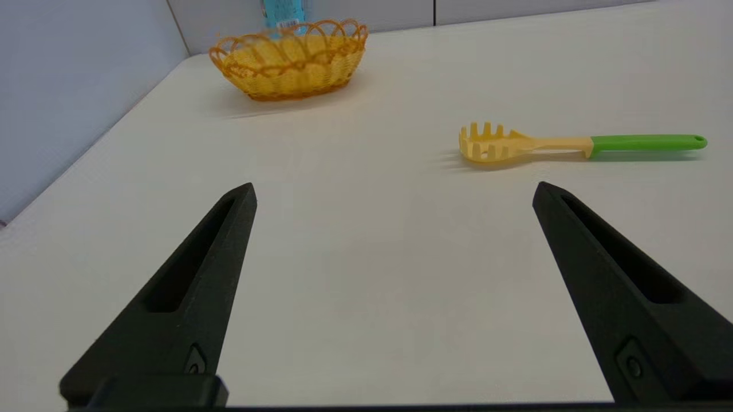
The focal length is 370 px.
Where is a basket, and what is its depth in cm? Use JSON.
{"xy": [283, 66], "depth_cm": 39.1}
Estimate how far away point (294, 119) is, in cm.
38.9
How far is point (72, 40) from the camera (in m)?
0.391
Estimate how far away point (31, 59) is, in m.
0.346
